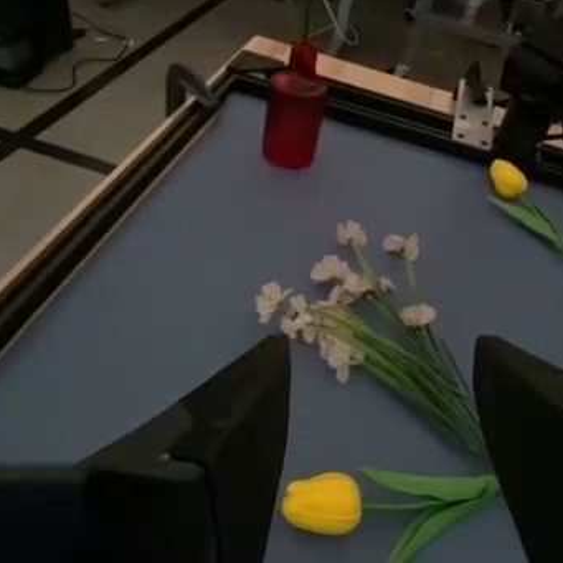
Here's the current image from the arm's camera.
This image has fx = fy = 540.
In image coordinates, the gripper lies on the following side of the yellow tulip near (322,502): right.
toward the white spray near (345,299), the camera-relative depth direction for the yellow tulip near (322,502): farther
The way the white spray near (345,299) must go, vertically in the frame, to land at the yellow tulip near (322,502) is down.
